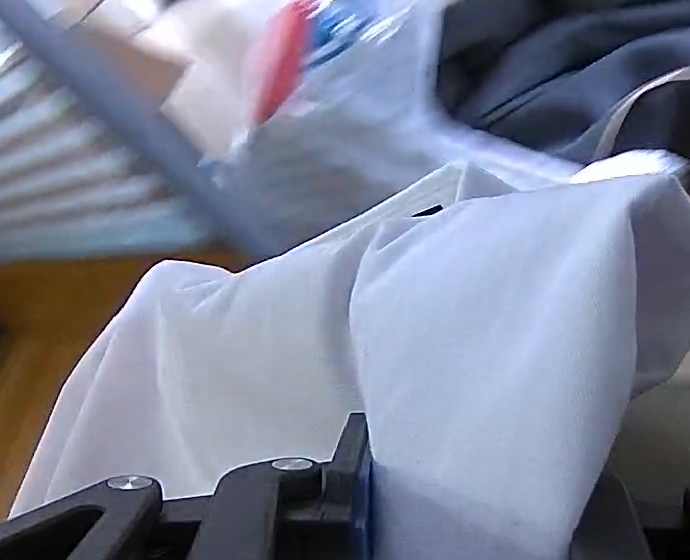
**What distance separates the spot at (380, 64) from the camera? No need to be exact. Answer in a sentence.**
The estimated depth of the spot at (380, 64) from the camera is 21 in.

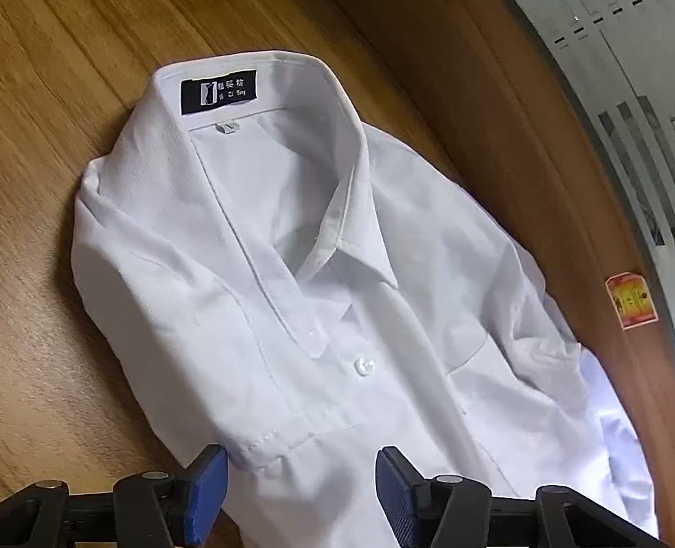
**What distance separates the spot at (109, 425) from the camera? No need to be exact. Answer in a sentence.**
The estimated depth of the spot at (109, 425) from the camera is 6 in.

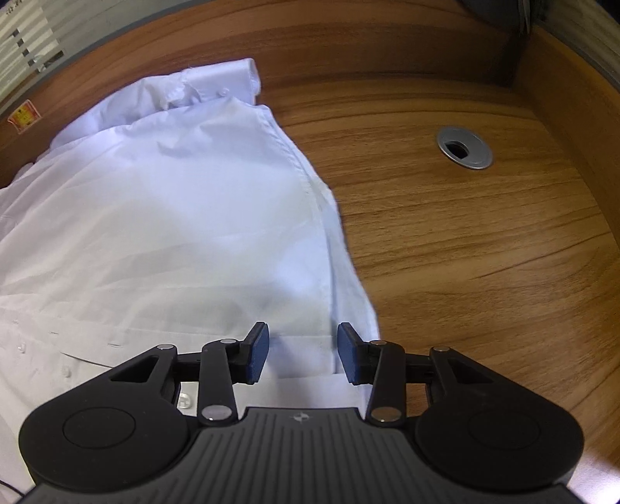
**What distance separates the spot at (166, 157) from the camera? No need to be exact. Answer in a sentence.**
The estimated depth of the spot at (166, 157) from the camera is 10 in.

